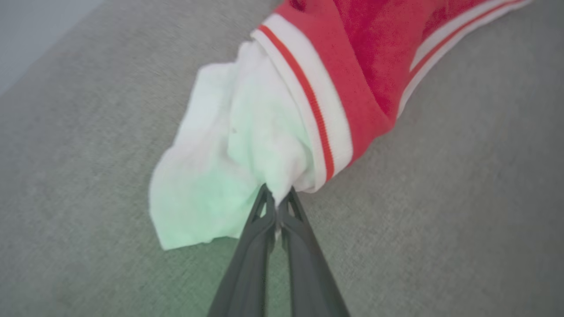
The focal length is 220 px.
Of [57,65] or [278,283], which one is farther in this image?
[57,65]

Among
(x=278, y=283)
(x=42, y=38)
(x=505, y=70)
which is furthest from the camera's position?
(x=42, y=38)

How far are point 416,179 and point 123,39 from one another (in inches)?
9.30

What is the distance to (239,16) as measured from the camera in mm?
162

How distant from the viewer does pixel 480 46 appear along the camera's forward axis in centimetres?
15.1

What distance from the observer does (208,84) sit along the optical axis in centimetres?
12.8

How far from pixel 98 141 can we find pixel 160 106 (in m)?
0.047

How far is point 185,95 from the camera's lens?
14.5 cm

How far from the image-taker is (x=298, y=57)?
0.095m

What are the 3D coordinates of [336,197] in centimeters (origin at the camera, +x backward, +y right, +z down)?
(-12.2, 3.2, 2.5)

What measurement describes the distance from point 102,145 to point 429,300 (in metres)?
0.218

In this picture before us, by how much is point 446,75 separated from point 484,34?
57 millimetres

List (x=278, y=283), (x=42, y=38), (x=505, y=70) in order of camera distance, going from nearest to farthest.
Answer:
(x=278, y=283)
(x=505, y=70)
(x=42, y=38)

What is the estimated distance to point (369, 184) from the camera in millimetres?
124

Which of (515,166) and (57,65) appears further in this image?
(57,65)

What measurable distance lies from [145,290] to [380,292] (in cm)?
12.6

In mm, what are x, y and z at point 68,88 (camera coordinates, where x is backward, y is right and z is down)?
(-160, -164, -50)

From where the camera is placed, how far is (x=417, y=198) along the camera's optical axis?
123 millimetres

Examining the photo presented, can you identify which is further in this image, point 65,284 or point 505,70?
point 505,70

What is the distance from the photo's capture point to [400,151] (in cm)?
12.9

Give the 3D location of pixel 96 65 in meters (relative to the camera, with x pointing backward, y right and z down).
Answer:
(-0.164, -0.144, -0.069)

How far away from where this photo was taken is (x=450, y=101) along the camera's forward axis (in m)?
0.139

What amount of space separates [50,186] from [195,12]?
16.1 cm
